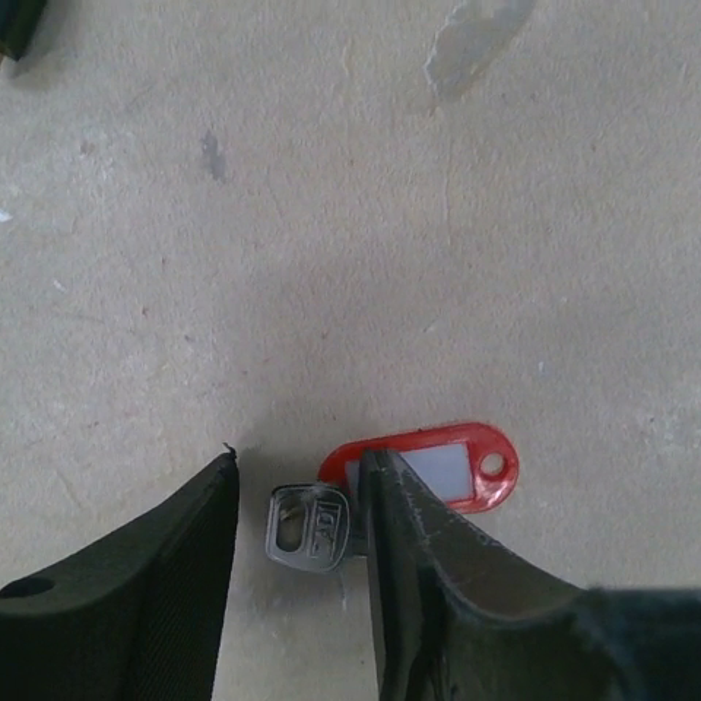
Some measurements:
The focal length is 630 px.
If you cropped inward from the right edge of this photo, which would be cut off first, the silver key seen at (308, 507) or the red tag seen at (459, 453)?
the red tag

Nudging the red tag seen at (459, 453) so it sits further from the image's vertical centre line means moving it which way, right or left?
right

